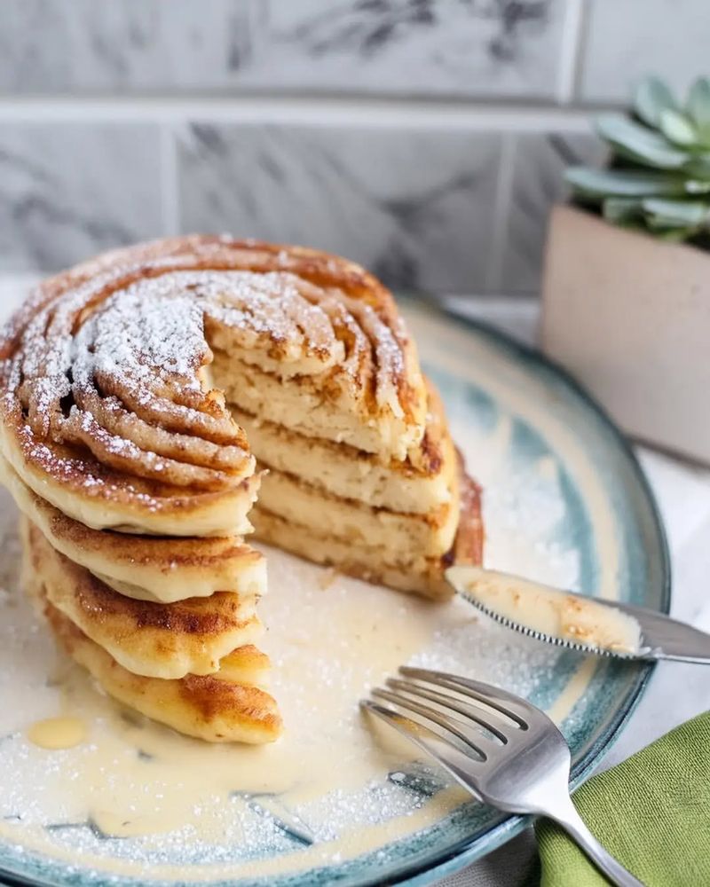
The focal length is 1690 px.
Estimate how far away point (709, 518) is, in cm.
57.9
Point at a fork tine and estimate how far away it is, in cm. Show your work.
Pixel: (477, 694)
Endpoints: (403, 665), (538, 717)
Span in pixels = √((538 - 403)² + (717 - 665)²) = 145 px
True span ≈ 4.1 cm
Distance from the camera = focal length · true span / span in pixels = 1690 · 4.1 / 145 = 47.8 cm
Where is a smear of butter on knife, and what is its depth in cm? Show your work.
Pixel: (549, 609)
Endpoints: (446, 574), (640, 641)
Span in pixels = √((640 - 446)² + (641 - 574)²) = 205 px
True span ≈ 6.2 cm
Distance from the camera = focal length · true span / span in pixels = 1690 · 6.2 / 205 = 51.1 cm
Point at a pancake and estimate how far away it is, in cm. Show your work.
Pixel: (177, 697)
Endpoints: (51, 628), (278, 736)
Span in pixels = √((278 - 51)² + (736 - 628)²) = 251 px
True span ≈ 7.2 cm
Distance from the camera = focal length · true span / span in pixels = 1690 · 7.2 / 251 = 48.5 cm
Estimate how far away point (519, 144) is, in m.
0.656
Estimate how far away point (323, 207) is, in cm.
67.1
